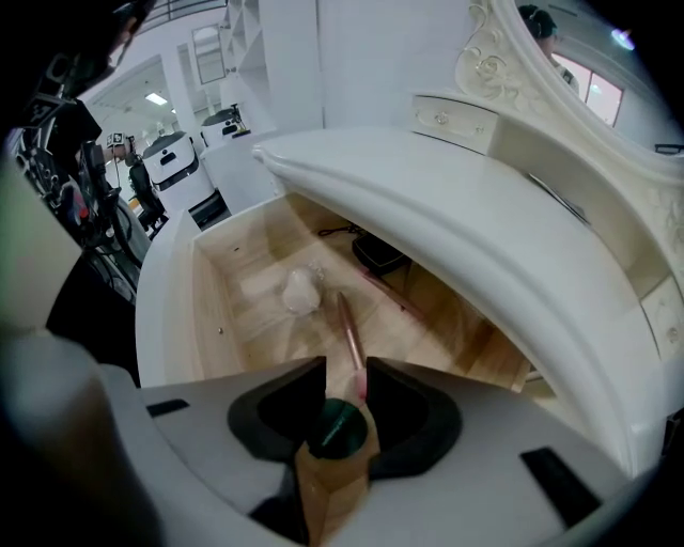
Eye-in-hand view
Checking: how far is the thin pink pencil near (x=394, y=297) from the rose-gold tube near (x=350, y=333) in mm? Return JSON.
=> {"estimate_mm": 73}
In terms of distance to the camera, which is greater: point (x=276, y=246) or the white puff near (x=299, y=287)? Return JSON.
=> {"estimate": "point (x=276, y=246)"}
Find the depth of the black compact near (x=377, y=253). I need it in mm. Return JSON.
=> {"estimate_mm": 217}
